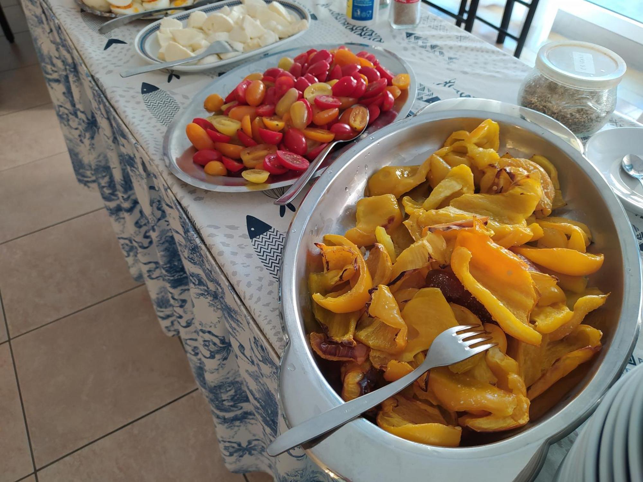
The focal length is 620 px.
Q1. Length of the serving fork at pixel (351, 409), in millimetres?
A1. Roughly 205 millimetres.

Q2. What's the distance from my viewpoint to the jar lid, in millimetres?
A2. Roughly 748 millimetres.

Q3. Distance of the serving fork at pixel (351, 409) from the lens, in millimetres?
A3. Roughly 500 millimetres.

